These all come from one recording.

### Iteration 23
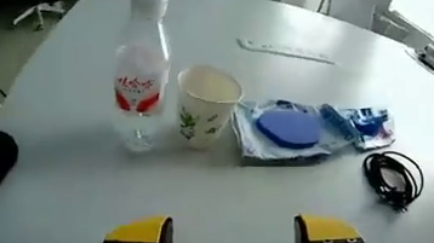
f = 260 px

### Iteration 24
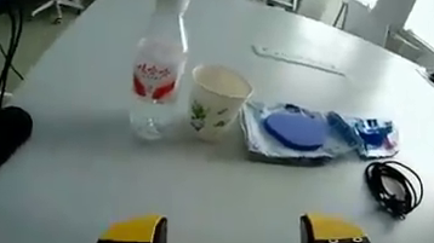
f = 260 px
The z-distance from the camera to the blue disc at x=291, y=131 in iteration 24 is thirty-eight centimetres.
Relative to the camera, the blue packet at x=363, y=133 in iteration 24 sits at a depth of forty-two centimetres.
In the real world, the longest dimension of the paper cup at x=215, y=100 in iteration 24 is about nine centimetres.
